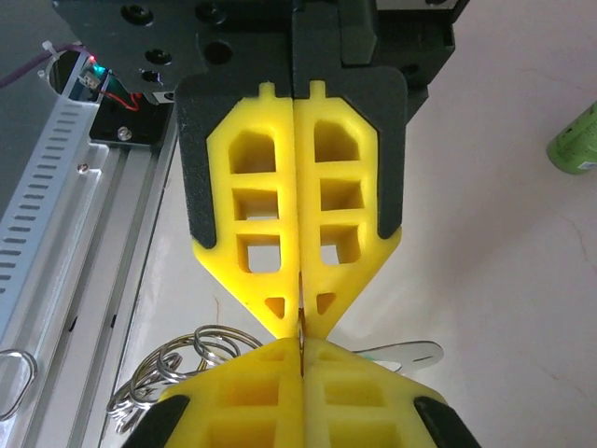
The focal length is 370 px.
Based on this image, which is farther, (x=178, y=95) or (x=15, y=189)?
(x=15, y=189)

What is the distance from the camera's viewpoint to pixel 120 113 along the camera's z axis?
1.206ft

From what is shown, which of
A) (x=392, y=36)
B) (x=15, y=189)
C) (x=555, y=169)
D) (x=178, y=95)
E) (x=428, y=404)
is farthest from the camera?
(x=555, y=169)

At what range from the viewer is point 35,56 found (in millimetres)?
401

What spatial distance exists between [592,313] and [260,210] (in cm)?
36.9

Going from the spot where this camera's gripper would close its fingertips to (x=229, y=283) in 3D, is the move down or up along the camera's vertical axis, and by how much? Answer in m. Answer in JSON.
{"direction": "up", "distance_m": 0.019}

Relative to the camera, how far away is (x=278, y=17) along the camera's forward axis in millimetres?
84

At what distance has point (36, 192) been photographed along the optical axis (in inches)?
13.05

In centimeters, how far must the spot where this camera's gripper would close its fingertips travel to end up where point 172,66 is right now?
8.3

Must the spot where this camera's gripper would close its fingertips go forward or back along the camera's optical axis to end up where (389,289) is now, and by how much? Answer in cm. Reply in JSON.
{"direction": "forward", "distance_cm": 22.6}

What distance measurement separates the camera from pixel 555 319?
32.0 centimetres

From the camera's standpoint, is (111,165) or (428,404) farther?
(111,165)

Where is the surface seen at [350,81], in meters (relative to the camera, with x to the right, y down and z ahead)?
(0.012, -0.032, 0.083)

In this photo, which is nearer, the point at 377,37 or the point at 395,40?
the point at 377,37

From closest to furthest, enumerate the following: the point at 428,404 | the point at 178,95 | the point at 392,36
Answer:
the point at 428,404 → the point at 178,95 → the point at 392,36

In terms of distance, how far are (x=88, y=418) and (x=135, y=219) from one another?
159 mm

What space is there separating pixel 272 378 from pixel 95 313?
0.895 feet

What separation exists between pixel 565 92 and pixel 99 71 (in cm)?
54.4

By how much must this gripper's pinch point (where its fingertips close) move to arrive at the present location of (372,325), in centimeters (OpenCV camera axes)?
(6.2, 5.1, 21.1)

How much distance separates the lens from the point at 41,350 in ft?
0.901

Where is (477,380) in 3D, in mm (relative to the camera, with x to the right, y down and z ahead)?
(145, 126, 292)

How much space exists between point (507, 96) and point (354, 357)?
47.1cm

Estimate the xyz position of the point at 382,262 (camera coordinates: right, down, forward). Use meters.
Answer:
(0.022, 0.010, 0.092)

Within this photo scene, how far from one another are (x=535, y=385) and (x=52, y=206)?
44.0cm

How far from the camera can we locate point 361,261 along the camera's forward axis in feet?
0.297

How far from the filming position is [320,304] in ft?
0.307

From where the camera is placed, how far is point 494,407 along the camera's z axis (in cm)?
28.4
